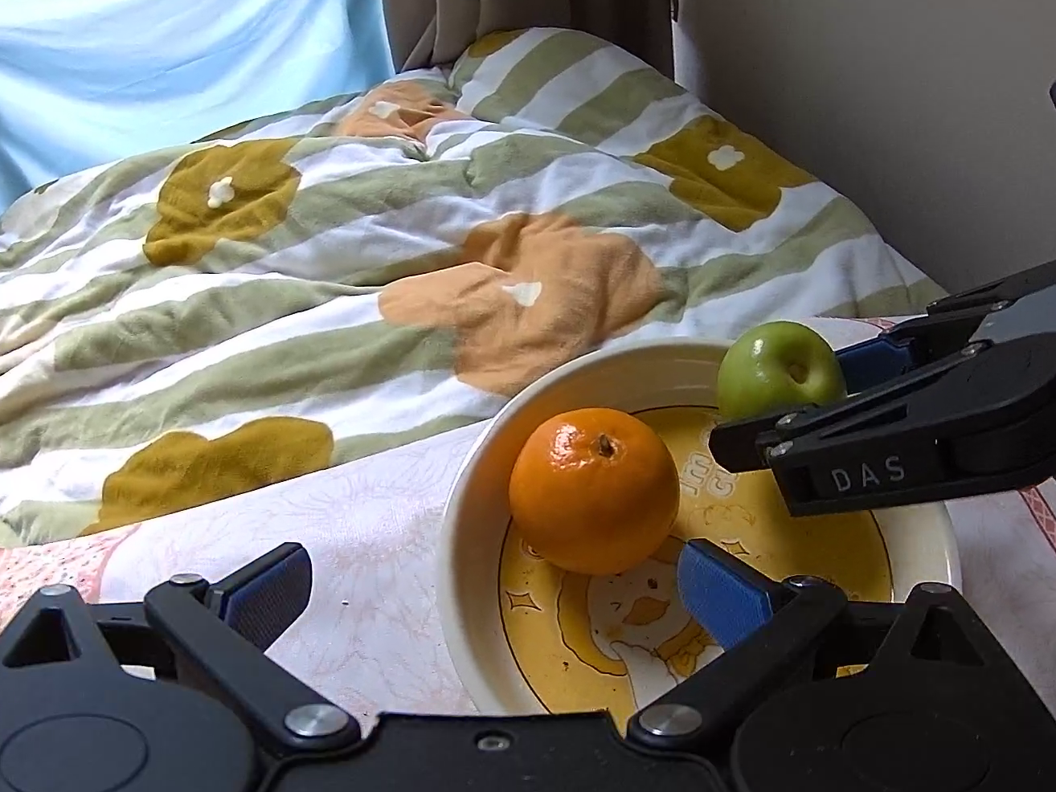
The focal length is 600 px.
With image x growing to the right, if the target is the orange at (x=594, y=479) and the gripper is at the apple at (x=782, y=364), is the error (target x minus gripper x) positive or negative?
Negative.

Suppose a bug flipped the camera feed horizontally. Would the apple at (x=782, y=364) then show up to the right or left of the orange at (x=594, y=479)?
Left.

